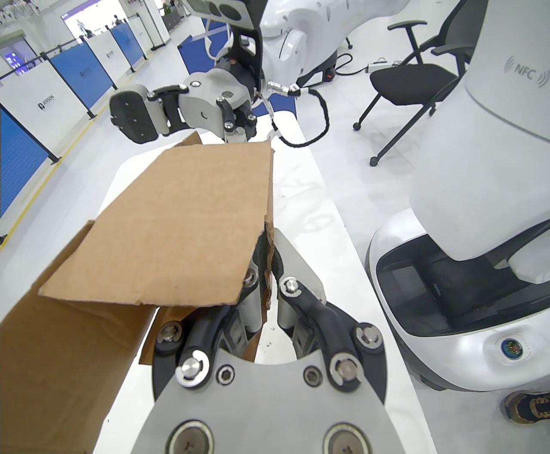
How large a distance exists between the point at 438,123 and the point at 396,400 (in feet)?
1.086

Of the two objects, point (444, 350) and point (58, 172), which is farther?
point (58, 172)

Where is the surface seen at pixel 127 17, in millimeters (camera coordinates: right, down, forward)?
(-3374, -5155, 4403)

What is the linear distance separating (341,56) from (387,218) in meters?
2.545

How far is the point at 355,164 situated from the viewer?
1391mm

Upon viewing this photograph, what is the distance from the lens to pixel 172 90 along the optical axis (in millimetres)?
201

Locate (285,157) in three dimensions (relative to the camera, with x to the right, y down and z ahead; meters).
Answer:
(0.042, -0.182, 0.499)

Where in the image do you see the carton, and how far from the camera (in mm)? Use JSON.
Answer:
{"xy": [172, 223], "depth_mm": 78}

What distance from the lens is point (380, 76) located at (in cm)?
119.8

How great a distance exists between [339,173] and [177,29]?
717.5 cm

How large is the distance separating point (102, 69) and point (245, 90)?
18.803 ft

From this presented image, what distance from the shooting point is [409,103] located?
103.6 cm

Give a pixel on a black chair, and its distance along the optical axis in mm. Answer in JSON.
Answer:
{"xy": [412, 78], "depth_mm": 1104}

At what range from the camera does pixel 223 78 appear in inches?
8.51

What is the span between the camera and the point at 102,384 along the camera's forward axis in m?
0.085

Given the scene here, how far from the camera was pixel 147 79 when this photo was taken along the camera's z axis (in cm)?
399.1

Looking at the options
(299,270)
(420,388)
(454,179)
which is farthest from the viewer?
(420,388)

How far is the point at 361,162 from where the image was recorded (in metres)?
1.393

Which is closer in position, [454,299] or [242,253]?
[242,253]
